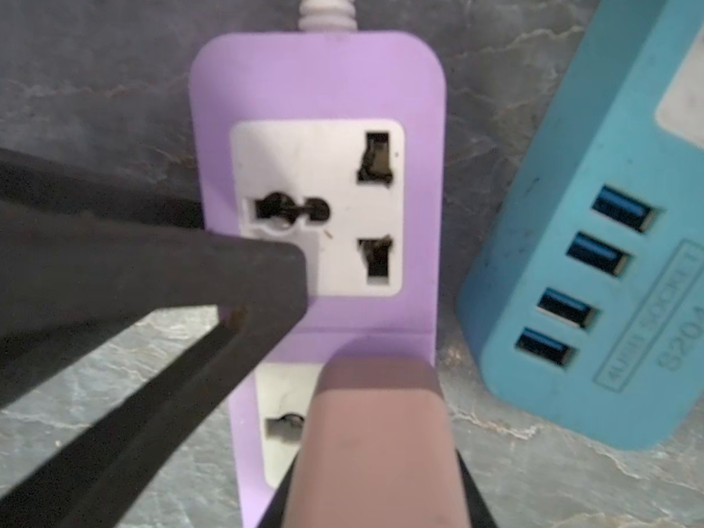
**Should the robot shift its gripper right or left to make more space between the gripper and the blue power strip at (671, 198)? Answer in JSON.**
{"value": "left"}

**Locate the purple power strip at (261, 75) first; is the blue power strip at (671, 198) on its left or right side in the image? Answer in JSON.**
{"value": "right"}

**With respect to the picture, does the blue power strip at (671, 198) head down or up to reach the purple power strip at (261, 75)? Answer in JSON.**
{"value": "up"}

